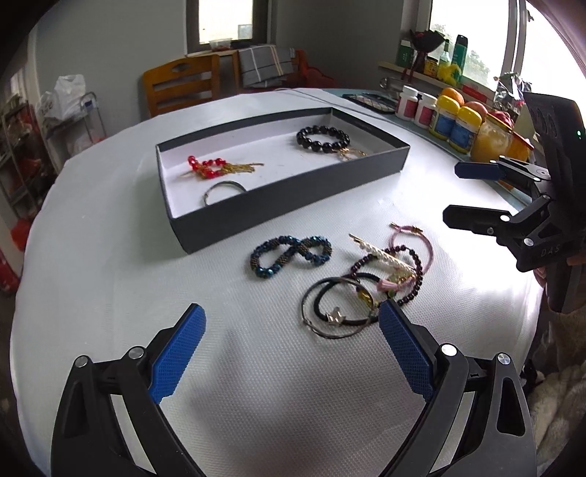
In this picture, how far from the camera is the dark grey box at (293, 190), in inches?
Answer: 7.7 inches.
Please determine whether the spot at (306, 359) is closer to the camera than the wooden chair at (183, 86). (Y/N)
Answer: Y.
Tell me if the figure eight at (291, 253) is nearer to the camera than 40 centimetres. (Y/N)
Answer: Y.
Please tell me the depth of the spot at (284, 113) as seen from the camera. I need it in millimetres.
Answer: 308 millimetres.
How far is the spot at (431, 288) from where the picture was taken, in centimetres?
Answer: 16.4 centimetres.
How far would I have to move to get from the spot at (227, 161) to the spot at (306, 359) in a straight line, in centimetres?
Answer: 24.5 centimetres.
